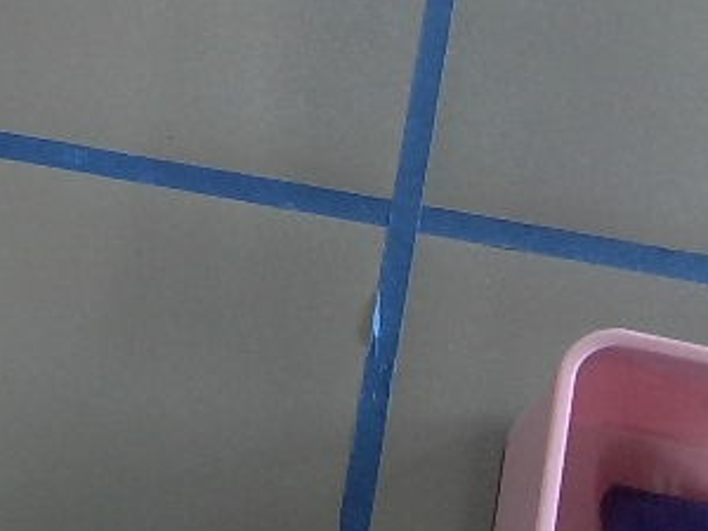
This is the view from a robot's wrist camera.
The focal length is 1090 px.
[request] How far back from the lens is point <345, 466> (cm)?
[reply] 37.4
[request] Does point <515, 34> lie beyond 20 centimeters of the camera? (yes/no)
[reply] yes
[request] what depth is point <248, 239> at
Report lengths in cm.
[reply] 38.8
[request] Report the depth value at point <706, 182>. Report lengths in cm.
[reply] 40.4
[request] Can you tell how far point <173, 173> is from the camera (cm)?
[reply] 39.1
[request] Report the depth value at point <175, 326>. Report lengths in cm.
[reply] 37.9
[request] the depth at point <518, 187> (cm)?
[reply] 39.9
